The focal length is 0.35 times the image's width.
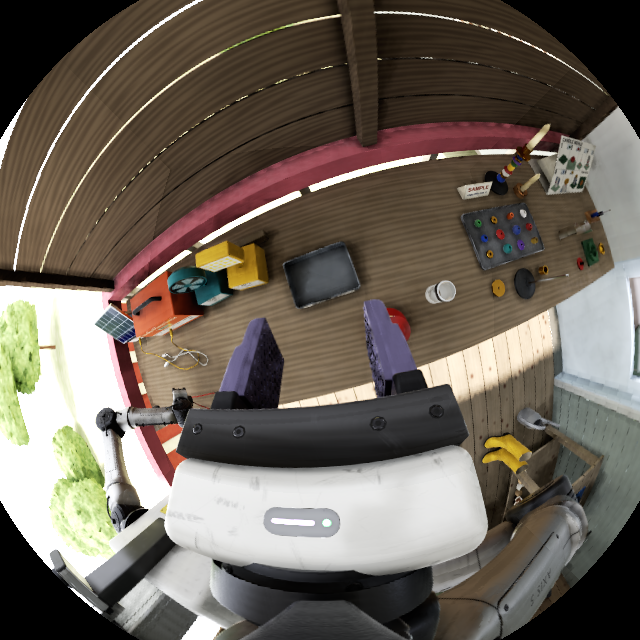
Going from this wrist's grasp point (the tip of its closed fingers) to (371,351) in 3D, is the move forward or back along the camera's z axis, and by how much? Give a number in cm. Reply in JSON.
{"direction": "back", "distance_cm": 2.4}

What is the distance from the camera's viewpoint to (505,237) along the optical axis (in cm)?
54.7

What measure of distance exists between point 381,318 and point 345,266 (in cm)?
58.3

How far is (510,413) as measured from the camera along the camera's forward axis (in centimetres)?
125.2

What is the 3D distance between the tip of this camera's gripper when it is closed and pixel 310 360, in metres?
0.571

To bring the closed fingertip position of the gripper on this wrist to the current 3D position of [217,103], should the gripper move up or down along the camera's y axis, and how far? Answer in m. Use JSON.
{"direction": "up", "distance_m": 0.488}

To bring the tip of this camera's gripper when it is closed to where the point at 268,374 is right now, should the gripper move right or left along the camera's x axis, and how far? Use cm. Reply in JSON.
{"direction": "left", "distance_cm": 2.7}

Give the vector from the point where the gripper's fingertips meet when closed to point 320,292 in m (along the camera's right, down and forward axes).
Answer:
(0.002, -0.093, 0.544)

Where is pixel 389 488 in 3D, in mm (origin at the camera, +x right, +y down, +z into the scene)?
(17, 41, 41)

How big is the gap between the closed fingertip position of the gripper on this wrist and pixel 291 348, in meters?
0.582

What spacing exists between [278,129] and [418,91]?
1.378ft

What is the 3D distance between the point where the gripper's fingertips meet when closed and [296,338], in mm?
572

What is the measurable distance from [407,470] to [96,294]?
5.799 m

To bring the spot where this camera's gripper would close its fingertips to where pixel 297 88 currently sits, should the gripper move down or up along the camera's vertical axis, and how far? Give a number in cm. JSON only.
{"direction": "up", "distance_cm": 54.4}

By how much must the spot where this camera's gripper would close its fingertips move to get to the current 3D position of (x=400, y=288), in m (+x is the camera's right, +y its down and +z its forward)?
(0.242, -0.103, 0.501)

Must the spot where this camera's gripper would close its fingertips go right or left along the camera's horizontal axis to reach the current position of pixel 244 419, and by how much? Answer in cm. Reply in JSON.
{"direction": "left", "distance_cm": 2.5}

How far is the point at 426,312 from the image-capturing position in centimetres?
61.9

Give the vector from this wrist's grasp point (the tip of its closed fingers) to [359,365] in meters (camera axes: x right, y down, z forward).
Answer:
(0.121, 0.131, 0.530)

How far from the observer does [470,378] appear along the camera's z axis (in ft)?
4.382

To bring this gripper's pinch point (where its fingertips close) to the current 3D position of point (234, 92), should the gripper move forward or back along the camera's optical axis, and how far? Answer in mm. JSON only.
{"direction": "forward", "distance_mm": 139}
